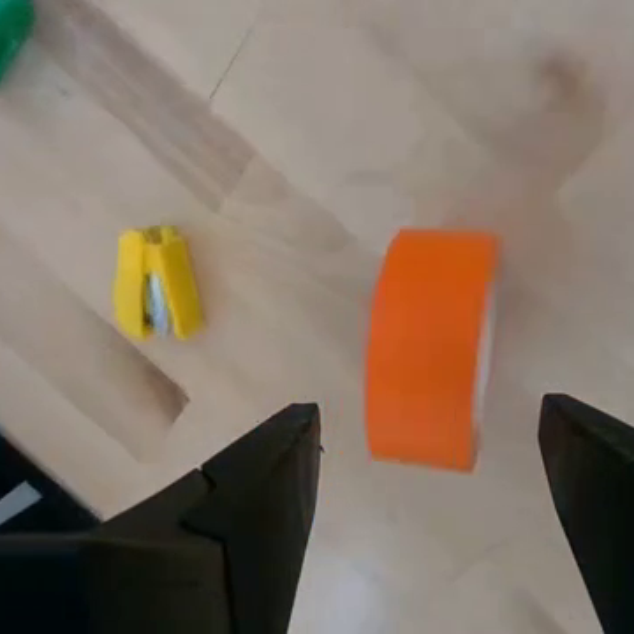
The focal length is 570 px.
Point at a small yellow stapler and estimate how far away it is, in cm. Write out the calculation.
Location: (154, 284)
Edges: (144, 230), (162, 334)
Size in pixels = √((162 - 144)² + (334 - 230)²) = 106 px
True size ≈ 3.6 cm
Distance = focal length · true size / size in pixels = 570 · 3.6 / 106 = 19.4 cm
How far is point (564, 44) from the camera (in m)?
0.146
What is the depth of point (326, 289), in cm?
19.1
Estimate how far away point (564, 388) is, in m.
0.177
